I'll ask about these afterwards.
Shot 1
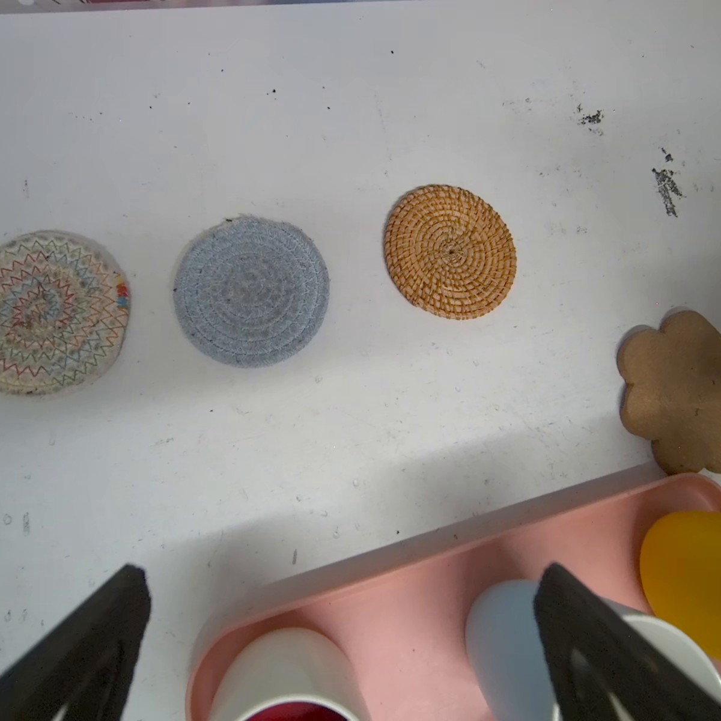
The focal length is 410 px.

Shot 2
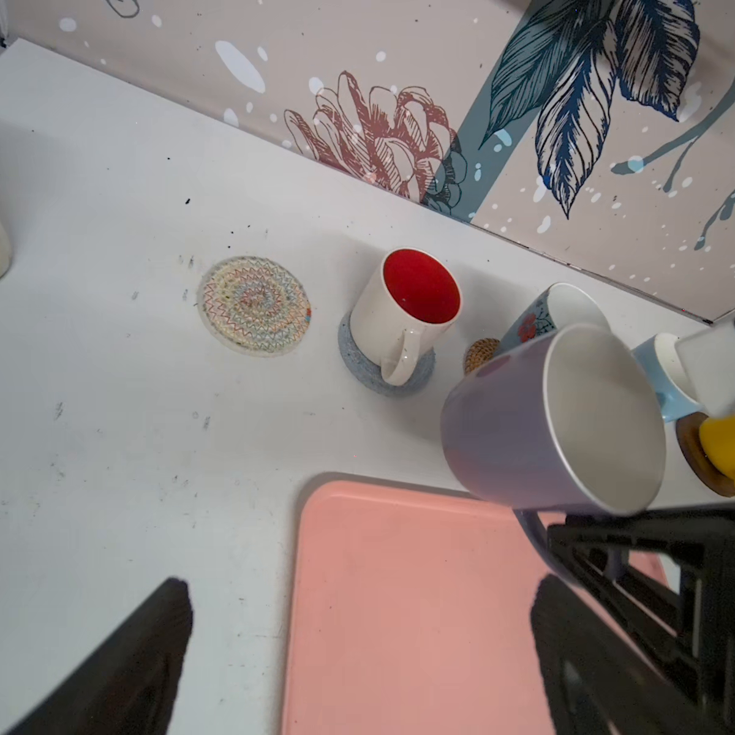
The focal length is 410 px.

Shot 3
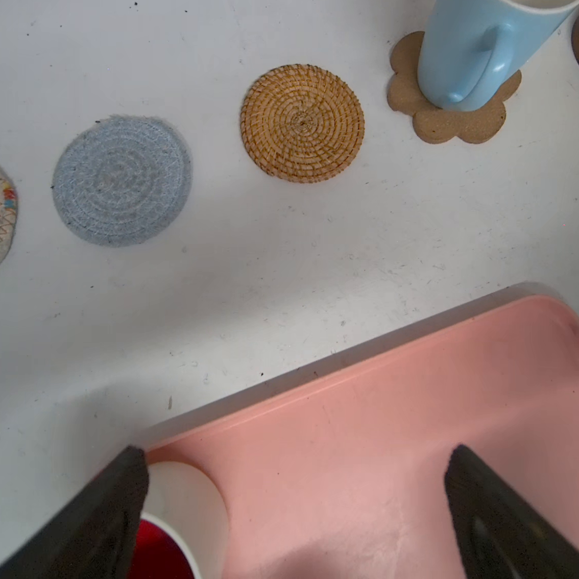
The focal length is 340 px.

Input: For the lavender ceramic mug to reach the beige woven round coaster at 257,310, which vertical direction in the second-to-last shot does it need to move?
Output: up
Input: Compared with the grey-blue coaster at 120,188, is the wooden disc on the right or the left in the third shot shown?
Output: right
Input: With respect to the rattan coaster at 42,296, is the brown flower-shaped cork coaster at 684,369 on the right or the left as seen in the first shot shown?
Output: right
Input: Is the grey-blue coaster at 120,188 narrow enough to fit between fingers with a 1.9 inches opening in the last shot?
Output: no
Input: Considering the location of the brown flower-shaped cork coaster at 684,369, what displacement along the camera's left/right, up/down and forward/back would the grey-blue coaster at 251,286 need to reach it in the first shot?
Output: 13.2 inches right, 2.2 inches down and 1.4 inches forward
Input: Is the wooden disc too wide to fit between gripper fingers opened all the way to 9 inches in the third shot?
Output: no
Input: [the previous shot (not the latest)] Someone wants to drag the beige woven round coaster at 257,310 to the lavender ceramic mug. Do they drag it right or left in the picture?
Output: right
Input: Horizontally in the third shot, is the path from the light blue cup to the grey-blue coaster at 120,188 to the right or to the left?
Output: left
